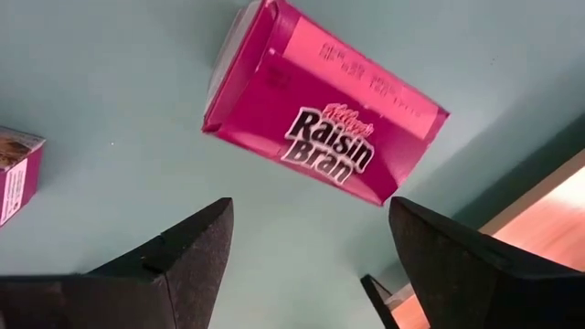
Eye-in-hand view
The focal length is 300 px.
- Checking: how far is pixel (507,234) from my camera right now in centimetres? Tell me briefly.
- Pixel (507,234) sits about 25.7 cm away.
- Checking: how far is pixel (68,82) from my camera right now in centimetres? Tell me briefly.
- Pixel (68,82) sits about 17.5 cm away.
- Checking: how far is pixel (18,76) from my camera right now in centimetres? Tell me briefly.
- Pixel (18,76) sits about 16.8 cm away.
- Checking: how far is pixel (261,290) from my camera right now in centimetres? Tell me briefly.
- Pixel (261,290) sits about 28.1 cm away.
